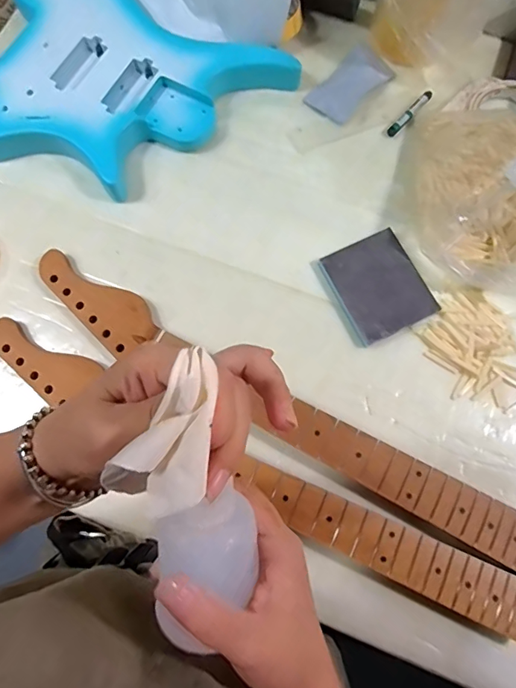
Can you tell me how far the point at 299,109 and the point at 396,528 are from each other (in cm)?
52.9

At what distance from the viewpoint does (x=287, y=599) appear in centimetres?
23.8

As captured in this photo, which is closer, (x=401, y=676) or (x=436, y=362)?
(x=436, y=362)

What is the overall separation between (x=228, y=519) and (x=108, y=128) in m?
0.527

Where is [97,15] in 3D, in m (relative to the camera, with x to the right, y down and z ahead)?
(-0.213, -0.435, 0.616)

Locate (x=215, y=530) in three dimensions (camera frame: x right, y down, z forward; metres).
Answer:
(-0.020, 0.087, 0.217)

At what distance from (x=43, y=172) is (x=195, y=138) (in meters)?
0.204

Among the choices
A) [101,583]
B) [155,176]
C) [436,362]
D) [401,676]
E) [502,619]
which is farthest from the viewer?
[401,676]

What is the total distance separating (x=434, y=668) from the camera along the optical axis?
0.473m

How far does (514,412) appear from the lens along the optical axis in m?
0.519

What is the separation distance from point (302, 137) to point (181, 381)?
0.528 m

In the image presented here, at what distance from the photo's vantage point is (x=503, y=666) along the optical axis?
1.493 feet

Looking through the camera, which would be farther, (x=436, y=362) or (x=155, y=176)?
(x=155, y=176)

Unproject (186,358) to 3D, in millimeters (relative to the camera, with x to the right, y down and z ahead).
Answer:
(-27, 6, 177)

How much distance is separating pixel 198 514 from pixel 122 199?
48.1cm

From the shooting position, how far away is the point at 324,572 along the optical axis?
1.529ft

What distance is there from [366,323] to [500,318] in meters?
0.157

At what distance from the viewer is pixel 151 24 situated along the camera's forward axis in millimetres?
617

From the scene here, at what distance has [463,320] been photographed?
54.0 cm

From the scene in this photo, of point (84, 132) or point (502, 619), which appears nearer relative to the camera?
point (502, 619)

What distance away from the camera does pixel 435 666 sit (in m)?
0.473

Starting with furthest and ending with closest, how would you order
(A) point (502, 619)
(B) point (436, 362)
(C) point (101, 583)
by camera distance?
(B) point (436, 362) > (A) point (502, 619) > (C) point (101, 583)

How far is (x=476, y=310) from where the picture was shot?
54.4 centimetres
